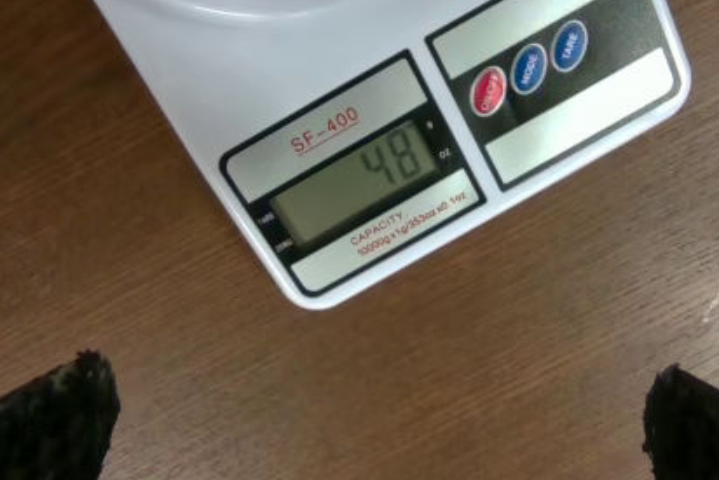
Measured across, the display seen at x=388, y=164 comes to 1.7 cm.
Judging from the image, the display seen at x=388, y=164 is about 5.2 cm long.
